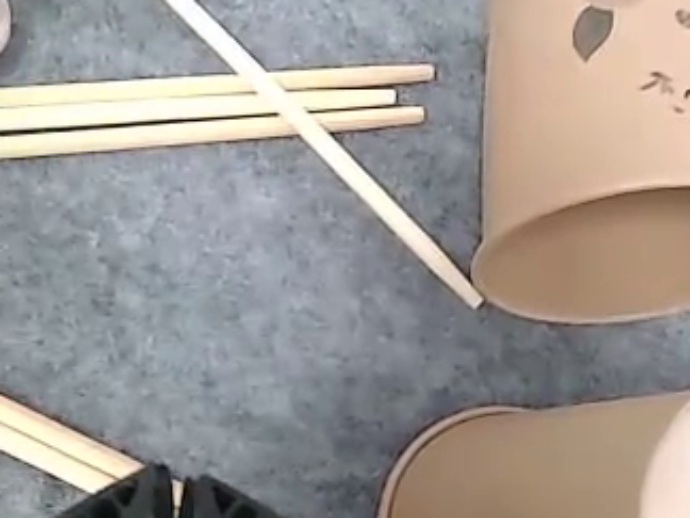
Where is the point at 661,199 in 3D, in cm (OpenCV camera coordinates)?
(8.3, -1.5, 26.5)

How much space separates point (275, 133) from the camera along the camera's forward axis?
25.8cm

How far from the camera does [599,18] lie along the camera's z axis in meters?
0.236

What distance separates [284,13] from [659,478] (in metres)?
0.168

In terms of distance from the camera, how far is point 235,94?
25.6 centimetres

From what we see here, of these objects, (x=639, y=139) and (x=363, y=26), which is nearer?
(x=639, y=139)

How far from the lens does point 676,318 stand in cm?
28.1

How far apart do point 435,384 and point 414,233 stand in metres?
0.040

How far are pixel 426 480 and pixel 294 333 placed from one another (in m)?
0.050

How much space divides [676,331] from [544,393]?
0.153ft

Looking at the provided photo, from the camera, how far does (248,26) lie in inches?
10.63

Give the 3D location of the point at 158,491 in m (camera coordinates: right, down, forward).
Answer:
(-0.026, 0.032, 0.129)

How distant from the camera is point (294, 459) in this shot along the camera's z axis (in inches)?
9.14

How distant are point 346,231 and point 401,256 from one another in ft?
0.054

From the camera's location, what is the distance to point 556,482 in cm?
18.0

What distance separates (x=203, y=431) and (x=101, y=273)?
46 millimetres

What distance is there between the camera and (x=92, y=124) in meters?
0.243

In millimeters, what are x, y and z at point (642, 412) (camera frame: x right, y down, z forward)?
(53, 28, 178)

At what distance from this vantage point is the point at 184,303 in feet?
0.777
